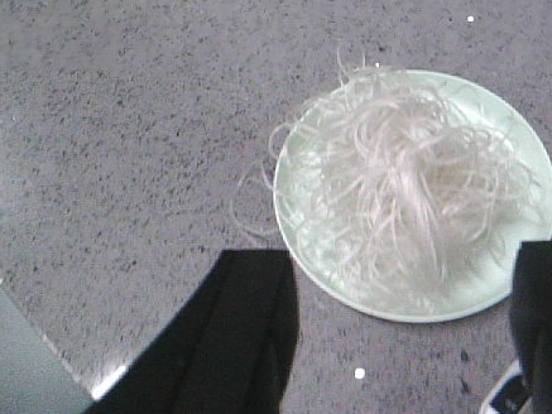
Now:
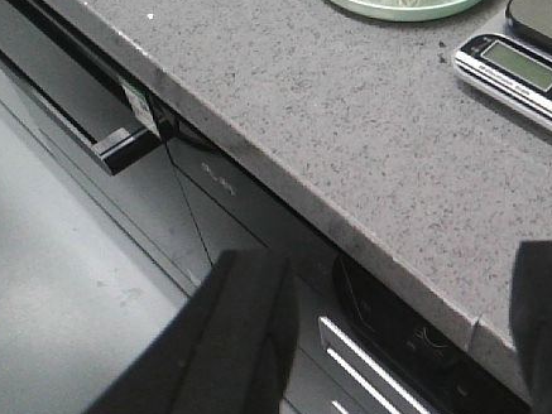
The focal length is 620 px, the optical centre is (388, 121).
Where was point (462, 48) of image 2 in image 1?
[494, 402]
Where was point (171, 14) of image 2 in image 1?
[111, 301]
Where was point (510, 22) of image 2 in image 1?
out of view
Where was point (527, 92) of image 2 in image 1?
out of view
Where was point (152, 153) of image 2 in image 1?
hidden
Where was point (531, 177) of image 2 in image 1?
out of view
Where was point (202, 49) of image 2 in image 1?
hidden
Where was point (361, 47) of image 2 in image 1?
[359, 364]
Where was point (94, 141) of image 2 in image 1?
hidden
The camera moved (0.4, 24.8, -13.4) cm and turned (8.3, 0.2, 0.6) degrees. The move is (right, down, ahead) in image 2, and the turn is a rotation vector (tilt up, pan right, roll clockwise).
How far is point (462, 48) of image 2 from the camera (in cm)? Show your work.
In image 1: (494, 402)
Lens distortion: small
Without the rotation = (494, 402) rotated by (-8.3, -0.2, -0.6) degrees = (504, 517)
Parallax in y = 517 − 48 = 469 px
Pixels from centre = 517 − 121 = 396 px
Depth = (focal length × move down − pixels from centre × move ahead) ÷ parallax = (620 × 24.8 − 396 × (-13.4)) ÷ 469 = (15376 − (-5306.4)) ÷ 469 = 20682.4 ÷ 469 = 44.1 cm
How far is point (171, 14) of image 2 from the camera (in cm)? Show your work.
In image 1: (111, 301)
Lens distortion: small
Without the rotation = (111, 301) rotated by (-8.3, -0.2, -0.6) degrees = (95, 407)
Parallax in y = 407 − 14 = 393 px
Pixels from centre = 407 − 121 = 286 px
Depth = (focal length × move down − pixels from centre × move ahead) ÷ parallax = (620 × 24.8 − 286 × (-13.4)) ÷ 393 = (15376 − (-3832.4)) ÷ 393 = 19208.4 ÷ 393 = 48.9 cm
